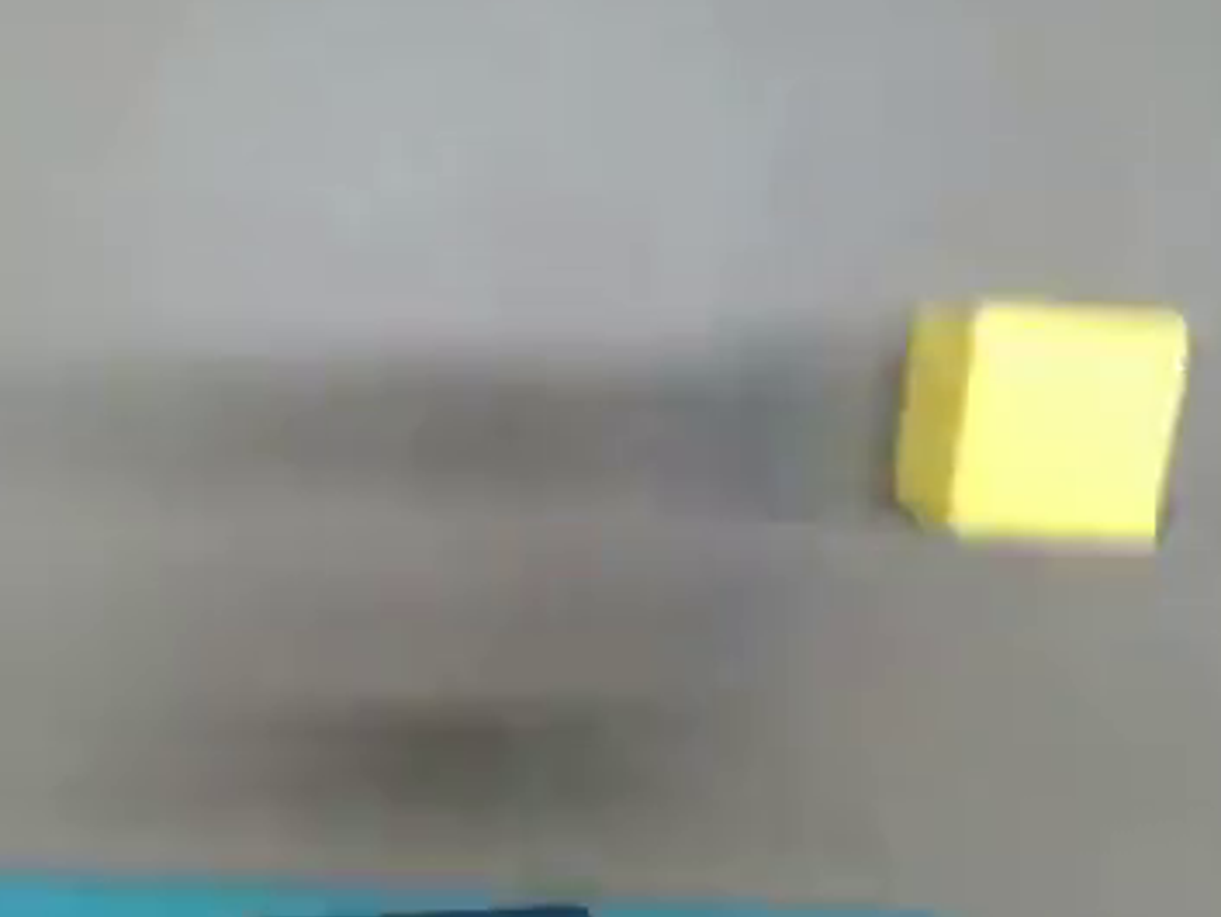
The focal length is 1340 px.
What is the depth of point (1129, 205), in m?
0.34
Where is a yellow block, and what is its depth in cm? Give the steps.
Position in the image: (1039, 406)
Endpoints: (903, 413), (1172, 428)
Span in pixels = √((1172 - 903)² + (428 - 413)²) = 269 px
Actual span ≈ 6.2 cm
Distance from the camera = focal length · actual span / span in pixels = 1340 · 6.2 / 269 = 30.9 cm
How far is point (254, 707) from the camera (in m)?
0.37
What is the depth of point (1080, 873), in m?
0.39
